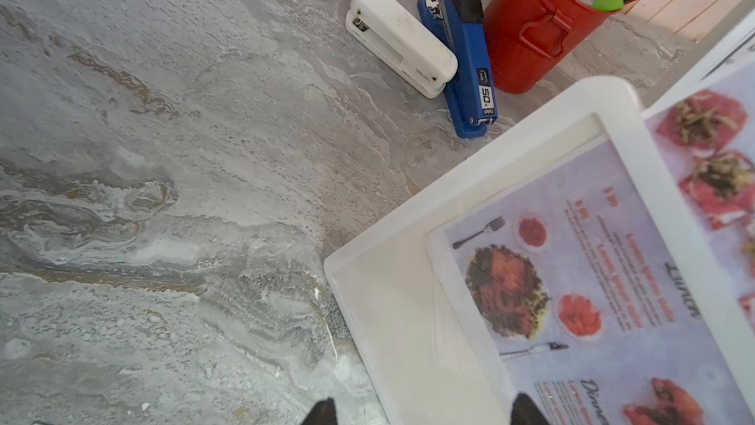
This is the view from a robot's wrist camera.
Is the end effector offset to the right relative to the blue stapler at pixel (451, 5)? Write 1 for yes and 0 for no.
0

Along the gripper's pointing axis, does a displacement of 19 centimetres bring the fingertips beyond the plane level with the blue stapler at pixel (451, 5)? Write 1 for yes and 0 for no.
0

